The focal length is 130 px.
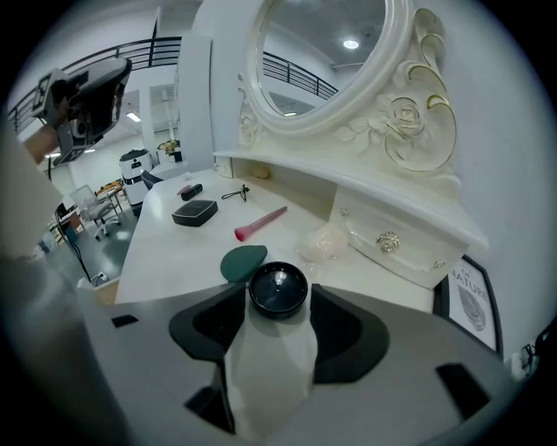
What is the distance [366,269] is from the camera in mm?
134

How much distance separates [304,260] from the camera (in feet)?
0.486

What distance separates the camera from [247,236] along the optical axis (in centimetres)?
17.8

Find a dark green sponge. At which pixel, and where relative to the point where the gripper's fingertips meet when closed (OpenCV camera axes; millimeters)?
(242, 261), offset (-33, -10, 27)

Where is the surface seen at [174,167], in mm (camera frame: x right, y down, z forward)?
(-889, -451, 889)

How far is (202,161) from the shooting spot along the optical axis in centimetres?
96.2

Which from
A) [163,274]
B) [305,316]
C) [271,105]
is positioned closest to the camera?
[305,316]

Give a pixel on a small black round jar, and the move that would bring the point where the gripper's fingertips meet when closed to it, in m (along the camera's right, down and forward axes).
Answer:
(279,290), offset (0.007, 0.003, -0.008)

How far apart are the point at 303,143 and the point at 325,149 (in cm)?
6.4

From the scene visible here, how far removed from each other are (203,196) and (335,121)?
1.144 ft

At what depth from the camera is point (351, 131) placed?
0.671 feet

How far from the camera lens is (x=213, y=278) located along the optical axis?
0.408 ft

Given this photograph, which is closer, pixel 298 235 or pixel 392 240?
pixel 392 240

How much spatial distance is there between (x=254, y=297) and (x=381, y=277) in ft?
0.460

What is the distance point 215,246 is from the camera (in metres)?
0.165

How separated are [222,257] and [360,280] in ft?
0.528

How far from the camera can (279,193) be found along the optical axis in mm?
323

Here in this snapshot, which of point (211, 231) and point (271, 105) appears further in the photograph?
point (271, 105)

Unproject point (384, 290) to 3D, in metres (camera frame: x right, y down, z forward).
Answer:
(0.111, 0.074, 0.109)
